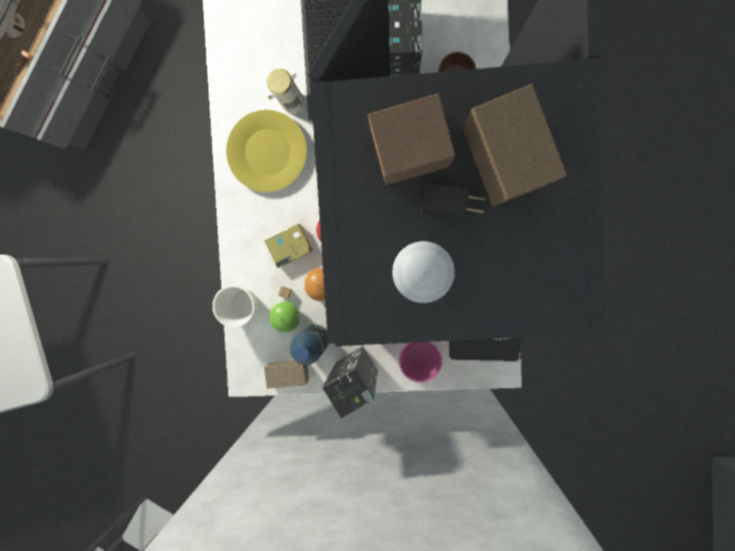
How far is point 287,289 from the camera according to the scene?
1.04m

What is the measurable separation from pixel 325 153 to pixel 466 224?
16.9 centimetres

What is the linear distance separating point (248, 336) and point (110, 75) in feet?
4.06

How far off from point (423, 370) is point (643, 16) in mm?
1527

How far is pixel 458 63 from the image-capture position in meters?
1.01

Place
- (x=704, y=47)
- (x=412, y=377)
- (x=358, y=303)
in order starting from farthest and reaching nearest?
(x=704, y=47), (x=412, y=377), (x=358, y=303)

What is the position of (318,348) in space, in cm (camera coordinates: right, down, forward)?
(-10.0, 15.0, 94.6)

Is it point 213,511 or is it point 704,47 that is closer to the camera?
point 213,511

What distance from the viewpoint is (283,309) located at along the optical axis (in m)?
1.01

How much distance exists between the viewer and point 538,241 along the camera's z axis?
484 millimetres

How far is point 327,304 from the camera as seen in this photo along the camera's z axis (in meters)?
0.50

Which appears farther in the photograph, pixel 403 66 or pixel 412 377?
pixel 412 377

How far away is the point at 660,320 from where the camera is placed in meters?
1.66

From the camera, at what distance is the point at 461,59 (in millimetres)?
1006

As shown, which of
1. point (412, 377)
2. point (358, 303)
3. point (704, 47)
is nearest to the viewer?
point (358, 303)

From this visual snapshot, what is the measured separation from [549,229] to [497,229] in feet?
0.17

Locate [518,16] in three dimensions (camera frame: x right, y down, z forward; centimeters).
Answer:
(53.8, -92.2, 163.7)

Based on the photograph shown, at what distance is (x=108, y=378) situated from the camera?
1790 mm

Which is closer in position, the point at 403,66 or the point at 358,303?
the point at 358,303

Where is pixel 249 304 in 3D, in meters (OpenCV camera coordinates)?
(-0.274, 0.068, 1.070)

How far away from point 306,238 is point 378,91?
0.58m

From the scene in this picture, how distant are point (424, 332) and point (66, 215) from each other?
5.869 ft

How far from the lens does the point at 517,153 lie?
1.372 feet
